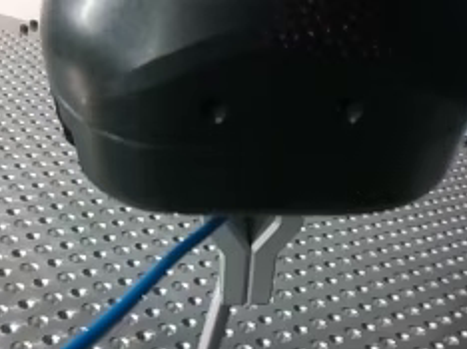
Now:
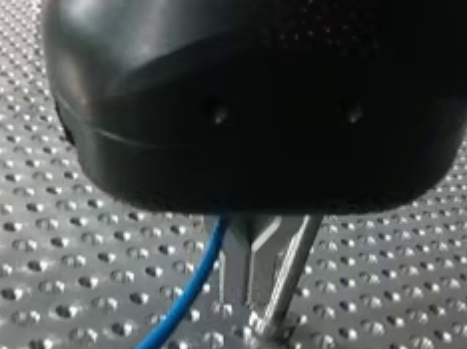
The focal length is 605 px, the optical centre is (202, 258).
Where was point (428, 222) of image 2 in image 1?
[337, 274]
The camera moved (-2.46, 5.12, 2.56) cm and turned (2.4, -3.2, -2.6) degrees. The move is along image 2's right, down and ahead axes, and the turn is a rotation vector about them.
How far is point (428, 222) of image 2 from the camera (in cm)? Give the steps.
Match in image 1: (337, 274)
Lens distortion: small
Without the rotation = (337, 274) rotated by (-2.4, 3.2, 2.6) degrees = (372, 307)
Parallax in y = 307 - 222 = 85 px
Pixels from centre = 307 - 258 = 49 px
Depth = (focal length * move down - pixels from centre * move ahead) / parallax = (605 * 5.12 - 49 * 2.56) / 85 = (3097.6 - 125.44) / 85 = 2972.16 / 85 = 35.0 cm
